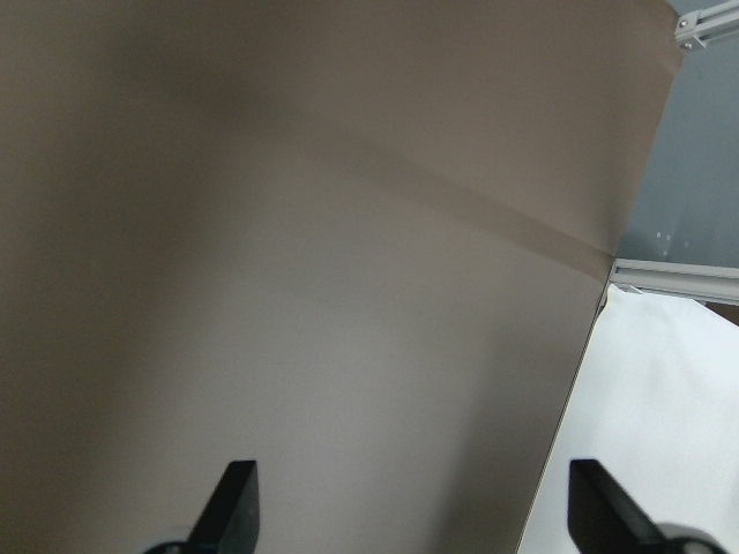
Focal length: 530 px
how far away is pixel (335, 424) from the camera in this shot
Around 0.549 m.
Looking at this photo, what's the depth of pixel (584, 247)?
Around 0.705 m.
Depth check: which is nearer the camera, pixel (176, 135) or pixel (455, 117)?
Pixel (176, 135).
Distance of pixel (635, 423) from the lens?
Around 0.789 m.
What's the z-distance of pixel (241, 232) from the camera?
Around 0.472 m.
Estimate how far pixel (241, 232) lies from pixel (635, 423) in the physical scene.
Around 0.649 m.
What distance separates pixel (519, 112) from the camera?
Around 0.617 m.
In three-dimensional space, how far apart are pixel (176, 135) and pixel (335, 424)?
Around 0.315 m.
